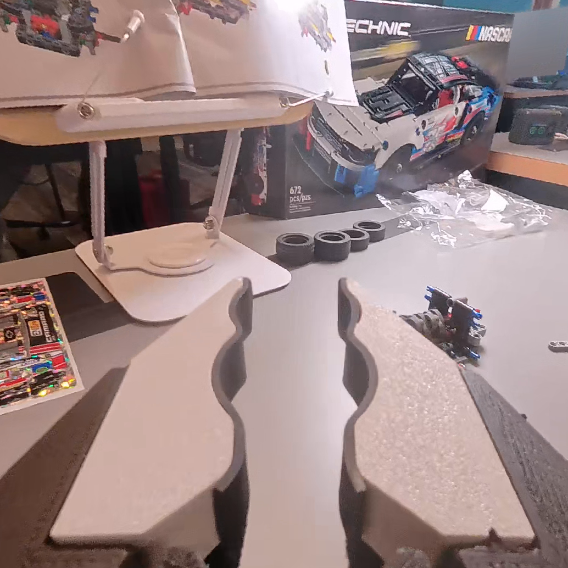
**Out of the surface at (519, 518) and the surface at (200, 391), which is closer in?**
The surface at (519, 518)

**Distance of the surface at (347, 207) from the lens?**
67.6 cm

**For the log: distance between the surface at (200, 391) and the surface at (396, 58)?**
63.3 cm

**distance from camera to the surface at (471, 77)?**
67.5 cm

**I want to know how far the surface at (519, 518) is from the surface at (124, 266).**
45.4 cm

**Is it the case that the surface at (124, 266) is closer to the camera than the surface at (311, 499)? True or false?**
False

